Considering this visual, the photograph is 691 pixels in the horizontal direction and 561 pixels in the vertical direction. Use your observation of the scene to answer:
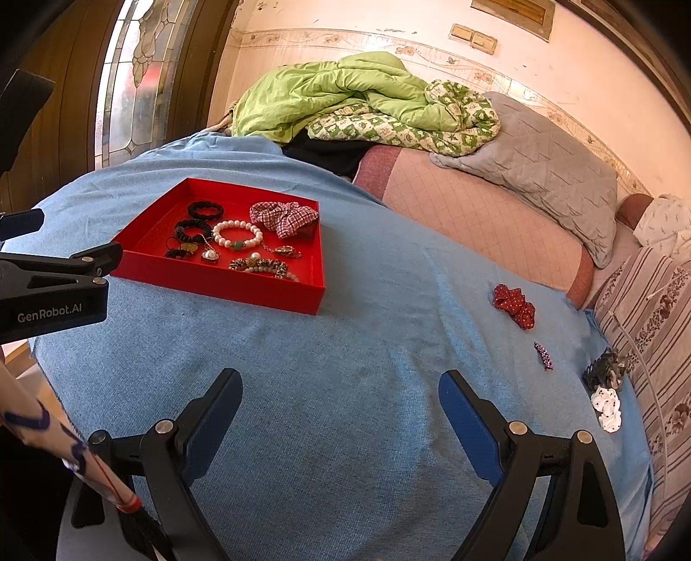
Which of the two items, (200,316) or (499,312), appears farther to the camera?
(499,312)

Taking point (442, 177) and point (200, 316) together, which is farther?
point (442, 177)

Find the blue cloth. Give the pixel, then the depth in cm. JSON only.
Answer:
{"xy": [367, 389], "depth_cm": 21.0}

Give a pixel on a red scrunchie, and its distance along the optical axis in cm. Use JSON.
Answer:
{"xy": [515, 305], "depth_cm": 37.1}

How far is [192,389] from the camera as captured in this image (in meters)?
0.161

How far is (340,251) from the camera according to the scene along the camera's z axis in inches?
15.28

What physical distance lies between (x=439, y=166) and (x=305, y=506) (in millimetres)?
748

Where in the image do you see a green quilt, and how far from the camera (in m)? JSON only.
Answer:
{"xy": [346, 99], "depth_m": 0.662}

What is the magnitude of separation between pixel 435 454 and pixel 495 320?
28.3cm

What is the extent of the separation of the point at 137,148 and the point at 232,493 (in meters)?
1.224

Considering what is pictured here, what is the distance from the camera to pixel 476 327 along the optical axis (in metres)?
0.332

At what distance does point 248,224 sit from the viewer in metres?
0.348

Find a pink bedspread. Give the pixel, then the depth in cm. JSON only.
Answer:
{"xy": [475, 216], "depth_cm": 61.7}

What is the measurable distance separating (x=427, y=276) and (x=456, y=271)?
0.089m

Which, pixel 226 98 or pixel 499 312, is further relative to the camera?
pixel 226 98

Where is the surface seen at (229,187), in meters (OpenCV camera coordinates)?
(-0.186, -0.184, 0.386)

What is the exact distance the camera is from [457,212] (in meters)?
0.629

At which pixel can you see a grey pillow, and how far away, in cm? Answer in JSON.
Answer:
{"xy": [540, 164], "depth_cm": 52.5}

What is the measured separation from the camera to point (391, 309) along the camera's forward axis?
314 mm

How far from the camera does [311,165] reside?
62.8cm

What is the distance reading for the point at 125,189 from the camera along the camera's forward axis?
1.126 feet

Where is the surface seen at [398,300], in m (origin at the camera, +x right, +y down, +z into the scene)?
(0.073, 0.003, 0.333)

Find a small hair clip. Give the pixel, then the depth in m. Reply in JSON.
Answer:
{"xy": [543, 355], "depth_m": 0.323}
